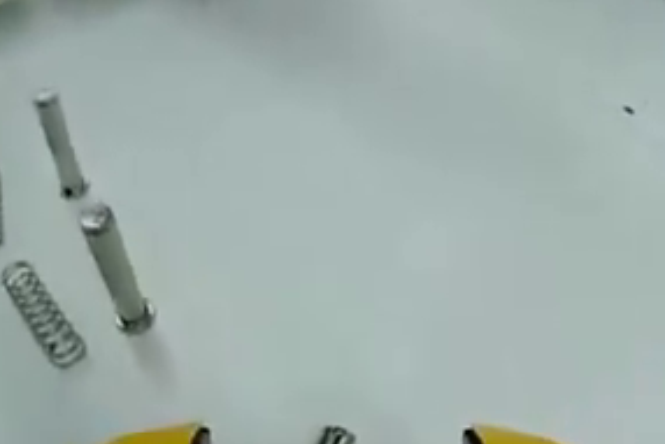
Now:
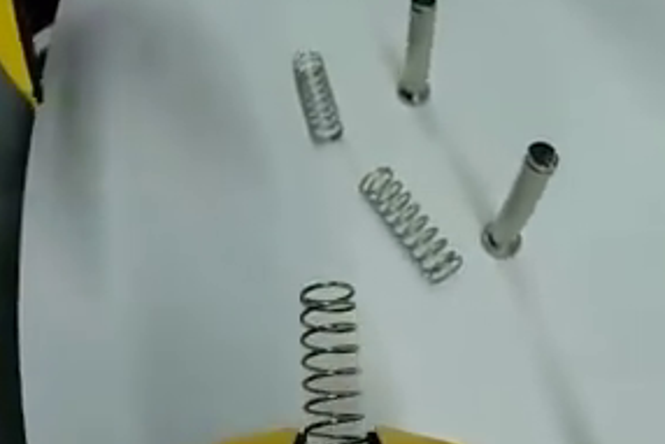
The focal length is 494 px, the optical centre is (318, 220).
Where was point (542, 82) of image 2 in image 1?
[214, 152]
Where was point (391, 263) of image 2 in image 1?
[26, 353]
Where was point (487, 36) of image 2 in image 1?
[166, 118]
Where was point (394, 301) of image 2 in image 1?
[25, 388]
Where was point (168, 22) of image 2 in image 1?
out of view
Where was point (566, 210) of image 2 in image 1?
[213, 276]
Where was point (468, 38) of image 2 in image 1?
[146, 124]
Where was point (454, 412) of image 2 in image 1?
out of view
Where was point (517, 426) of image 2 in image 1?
out of view
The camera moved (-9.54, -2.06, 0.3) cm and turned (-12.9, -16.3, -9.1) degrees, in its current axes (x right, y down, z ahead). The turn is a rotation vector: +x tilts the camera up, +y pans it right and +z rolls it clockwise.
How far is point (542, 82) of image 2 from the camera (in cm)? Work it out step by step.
Match in image 1: (214, 152)
Lens distortion: too large to triangulate
Estimated depth ~ 24.4 cm
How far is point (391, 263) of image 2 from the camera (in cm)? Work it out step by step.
Match in image 1: (26, 353)
Lens distortion: too large to triangulate
Estimated depth ~ 19.3 cm
